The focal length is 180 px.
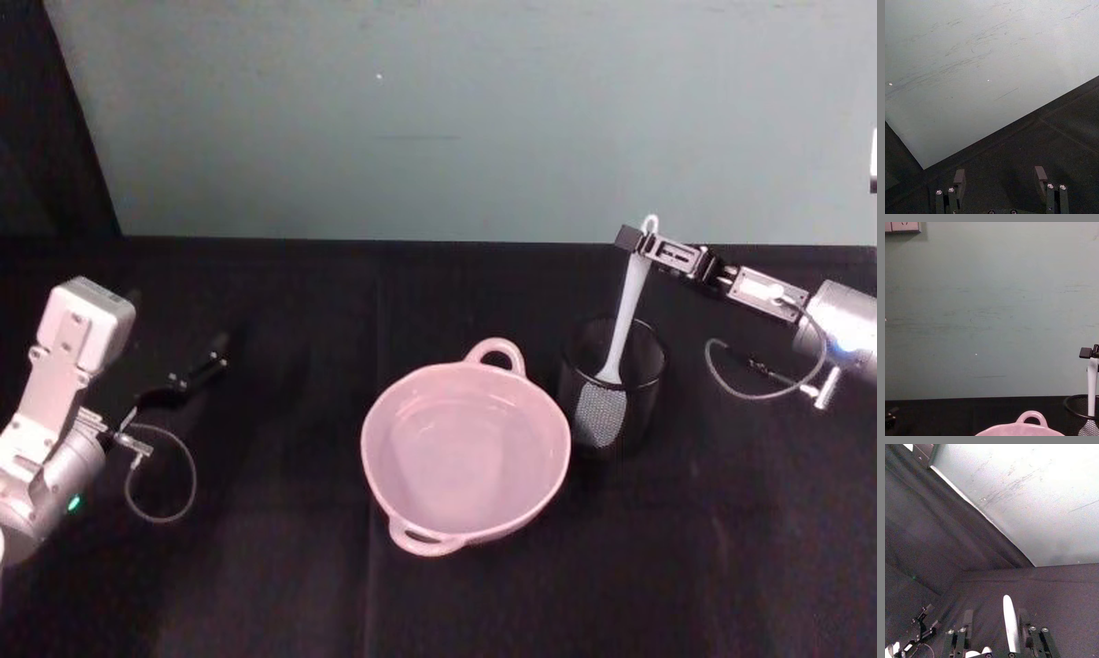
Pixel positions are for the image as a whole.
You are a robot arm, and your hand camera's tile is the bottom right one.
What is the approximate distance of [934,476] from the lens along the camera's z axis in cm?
85.6

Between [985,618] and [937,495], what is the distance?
0.665 meters

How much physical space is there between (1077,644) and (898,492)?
925 millimetres

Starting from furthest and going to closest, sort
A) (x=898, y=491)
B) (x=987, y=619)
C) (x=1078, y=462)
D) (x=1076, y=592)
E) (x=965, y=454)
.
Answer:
(x=898, y=491) → (x=965, y=454) → (x=1078, y=462) → (x=987, y=619) → (x=1076, y=592)

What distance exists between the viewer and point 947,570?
98.2 cm

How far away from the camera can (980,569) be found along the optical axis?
1034 millimetres

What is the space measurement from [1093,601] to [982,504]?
722 millimetres

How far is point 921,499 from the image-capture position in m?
0.876

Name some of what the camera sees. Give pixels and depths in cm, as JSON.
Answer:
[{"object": "spoon handle", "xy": [1010, 622], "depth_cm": 17.3}]

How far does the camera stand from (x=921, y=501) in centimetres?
87.7

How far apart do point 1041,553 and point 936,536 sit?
1.896ft

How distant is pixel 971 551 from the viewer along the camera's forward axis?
0.997 metres

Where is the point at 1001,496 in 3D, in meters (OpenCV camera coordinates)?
(0.042, -0.241, 0.784)

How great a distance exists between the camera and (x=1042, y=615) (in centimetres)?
35.1

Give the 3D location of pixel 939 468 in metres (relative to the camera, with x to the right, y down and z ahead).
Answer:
(-0.256, -0.405, 0.843)

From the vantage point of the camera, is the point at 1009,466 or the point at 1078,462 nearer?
the point at 1078,462

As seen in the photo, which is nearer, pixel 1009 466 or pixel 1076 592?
pixel 1076 592

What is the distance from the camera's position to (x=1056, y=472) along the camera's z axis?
0.569 m
